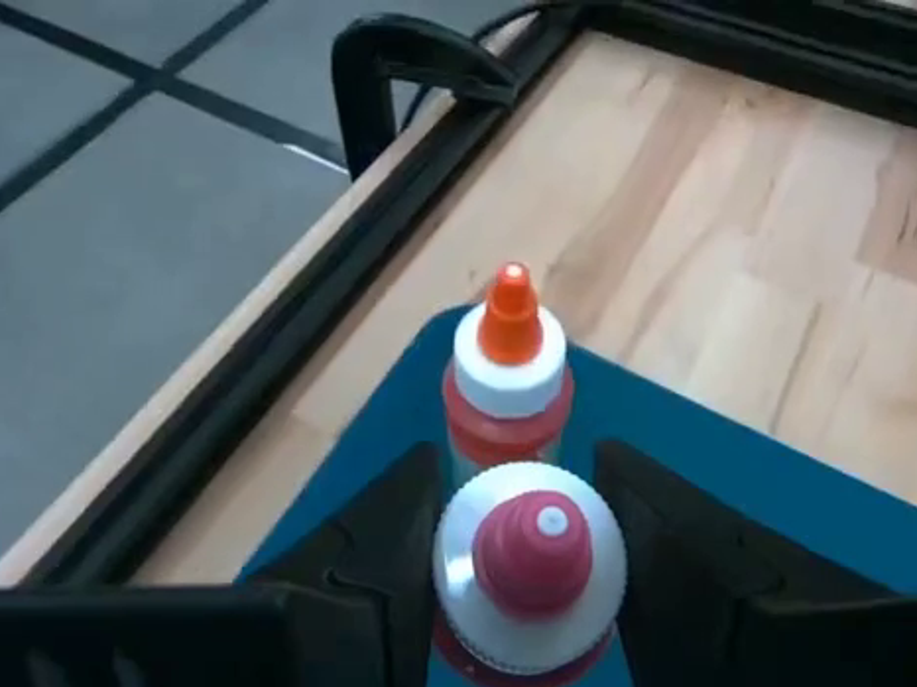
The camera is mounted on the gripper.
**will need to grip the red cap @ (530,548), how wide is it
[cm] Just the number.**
1.5

